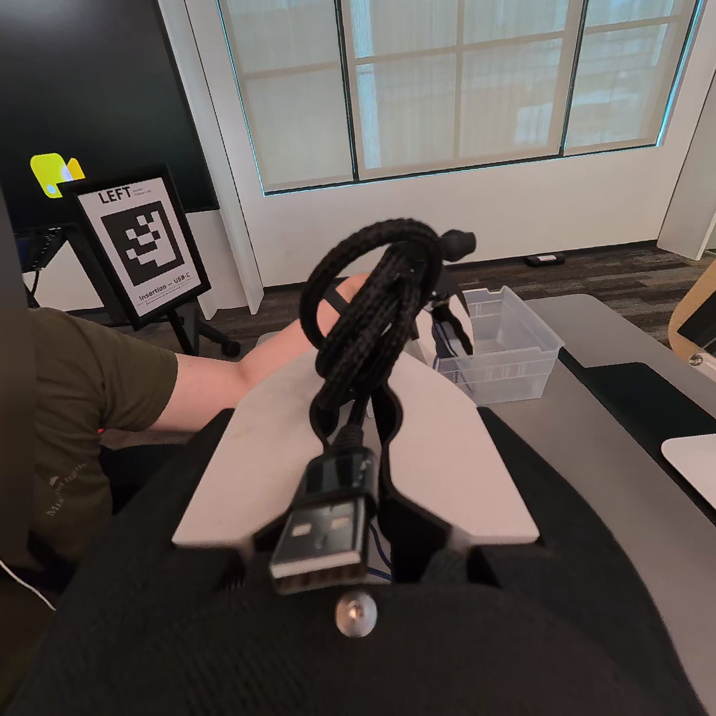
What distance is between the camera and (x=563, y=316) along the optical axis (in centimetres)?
73.1

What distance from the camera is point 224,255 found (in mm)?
2673

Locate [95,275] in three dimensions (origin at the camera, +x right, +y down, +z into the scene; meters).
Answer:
(-1.136, -0.355, 1.554)

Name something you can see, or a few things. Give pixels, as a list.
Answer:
- black cable (369, 310)

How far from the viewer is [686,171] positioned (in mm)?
2669

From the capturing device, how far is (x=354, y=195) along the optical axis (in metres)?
2.722

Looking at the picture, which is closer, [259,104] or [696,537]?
[696,537]

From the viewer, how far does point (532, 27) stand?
233.0 centimetres

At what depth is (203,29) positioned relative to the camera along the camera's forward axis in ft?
7.275

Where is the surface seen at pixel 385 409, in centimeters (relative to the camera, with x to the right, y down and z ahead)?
(0.8, 1.5, 10.4)

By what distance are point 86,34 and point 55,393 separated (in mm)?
1341

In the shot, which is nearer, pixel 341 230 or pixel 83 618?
pixel 83 618

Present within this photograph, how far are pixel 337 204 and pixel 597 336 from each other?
2457 millimetres

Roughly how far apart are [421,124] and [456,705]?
309.5 centimetres

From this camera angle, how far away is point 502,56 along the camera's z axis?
2.400 m

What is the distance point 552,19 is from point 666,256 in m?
1.879

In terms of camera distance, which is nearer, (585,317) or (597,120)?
(585,317)

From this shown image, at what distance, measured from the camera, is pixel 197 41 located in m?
2.247
